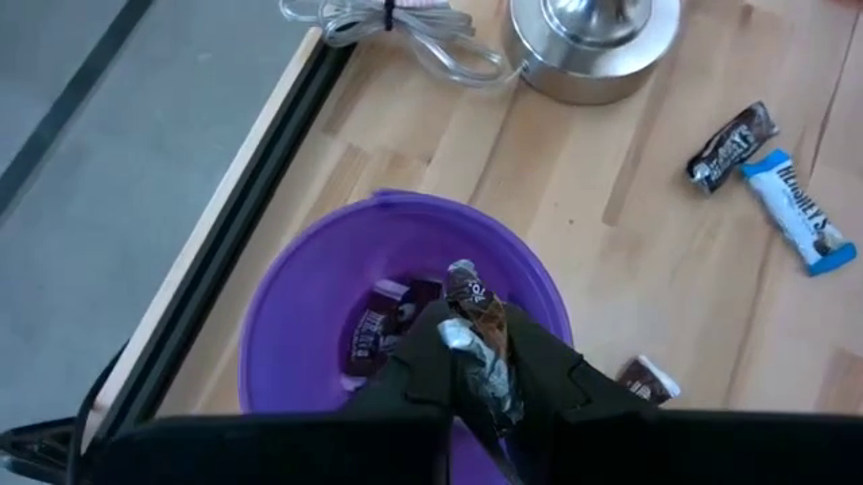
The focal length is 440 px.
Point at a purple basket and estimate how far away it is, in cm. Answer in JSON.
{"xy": [397, 235], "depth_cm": 24.0}
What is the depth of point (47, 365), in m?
1.13
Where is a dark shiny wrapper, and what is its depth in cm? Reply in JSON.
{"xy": [747, 132], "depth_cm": 31.4}
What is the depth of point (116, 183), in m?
1.23
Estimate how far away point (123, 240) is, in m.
1.19
